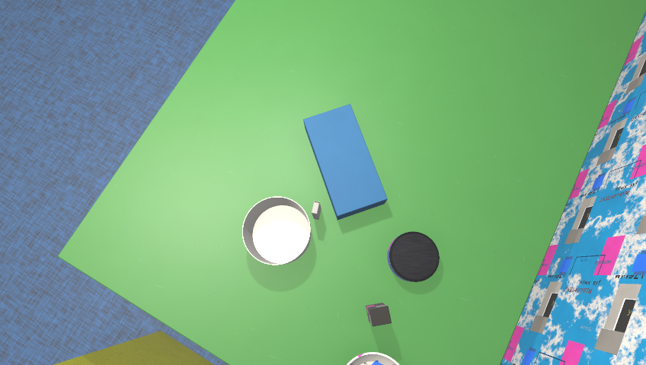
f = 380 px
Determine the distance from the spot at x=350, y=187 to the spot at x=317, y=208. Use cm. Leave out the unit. 7.3
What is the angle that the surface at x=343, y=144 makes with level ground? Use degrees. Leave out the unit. 0
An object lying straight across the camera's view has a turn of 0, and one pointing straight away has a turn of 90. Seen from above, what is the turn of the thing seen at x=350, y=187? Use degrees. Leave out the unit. 71
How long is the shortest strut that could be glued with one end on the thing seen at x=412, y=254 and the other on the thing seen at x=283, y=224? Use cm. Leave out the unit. 13.8
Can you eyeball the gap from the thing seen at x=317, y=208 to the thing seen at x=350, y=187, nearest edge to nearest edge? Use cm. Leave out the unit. 2.1
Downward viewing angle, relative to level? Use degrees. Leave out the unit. 76
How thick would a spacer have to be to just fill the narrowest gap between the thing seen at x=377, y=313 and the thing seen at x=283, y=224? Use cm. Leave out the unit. 13.8
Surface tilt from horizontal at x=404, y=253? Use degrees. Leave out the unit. 0
